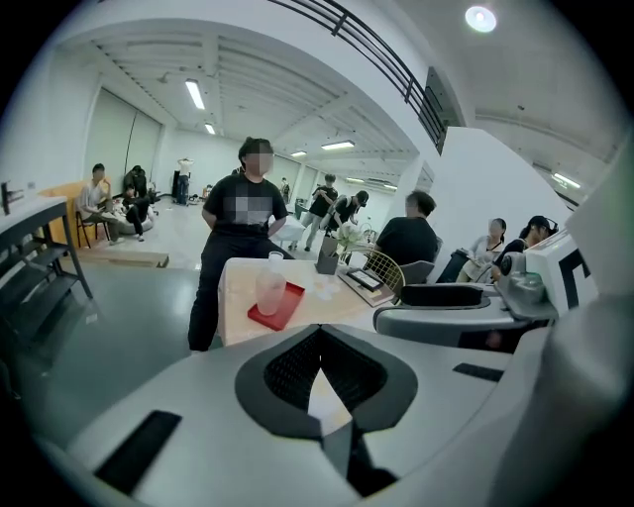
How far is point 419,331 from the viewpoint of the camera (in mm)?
71

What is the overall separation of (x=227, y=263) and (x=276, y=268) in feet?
0.637

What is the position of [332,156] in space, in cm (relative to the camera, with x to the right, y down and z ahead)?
(45.2, -316.0, 443.0)

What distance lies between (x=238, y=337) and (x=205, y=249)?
740mm

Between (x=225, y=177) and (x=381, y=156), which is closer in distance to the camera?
(x=225, y=177)

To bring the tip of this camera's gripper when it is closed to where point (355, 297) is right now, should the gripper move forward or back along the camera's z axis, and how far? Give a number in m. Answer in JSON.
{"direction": "forward", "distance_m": 0.469}

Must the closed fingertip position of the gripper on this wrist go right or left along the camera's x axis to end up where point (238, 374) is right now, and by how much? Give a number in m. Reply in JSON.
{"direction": "left", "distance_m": 0.041}

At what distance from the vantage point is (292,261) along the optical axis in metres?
0.701

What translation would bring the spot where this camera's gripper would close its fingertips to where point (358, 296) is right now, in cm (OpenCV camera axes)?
(15.4, 12.8, 47.9)

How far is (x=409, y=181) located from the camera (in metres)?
2.323

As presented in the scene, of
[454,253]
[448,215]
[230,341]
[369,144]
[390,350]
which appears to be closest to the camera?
[390,350]

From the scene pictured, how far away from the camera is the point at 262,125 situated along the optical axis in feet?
10.093

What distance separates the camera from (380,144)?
2748mm

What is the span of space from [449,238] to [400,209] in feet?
3.814

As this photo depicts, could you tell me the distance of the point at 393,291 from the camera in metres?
0.925

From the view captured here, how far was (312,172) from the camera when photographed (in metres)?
5.518

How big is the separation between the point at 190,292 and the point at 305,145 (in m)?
4.979

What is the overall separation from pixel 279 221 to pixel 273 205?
155mm

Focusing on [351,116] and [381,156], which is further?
[381,156]

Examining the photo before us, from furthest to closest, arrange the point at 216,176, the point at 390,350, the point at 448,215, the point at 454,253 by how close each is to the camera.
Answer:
the point at 216,176 > the point at 448,215 > the point at 454,253 > the point at 390,350

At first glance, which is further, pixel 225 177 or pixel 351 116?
pixel 351 116

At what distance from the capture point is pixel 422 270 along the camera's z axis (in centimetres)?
100.4

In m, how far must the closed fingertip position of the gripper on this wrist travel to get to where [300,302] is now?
0.376

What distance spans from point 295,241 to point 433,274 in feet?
8.692

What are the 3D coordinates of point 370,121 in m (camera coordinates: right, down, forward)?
(0.910, -2.287, 2.024)

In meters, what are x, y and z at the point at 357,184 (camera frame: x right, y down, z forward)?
(1.527, -2.700, 5.538)

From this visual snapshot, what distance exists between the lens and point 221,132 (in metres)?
3.335
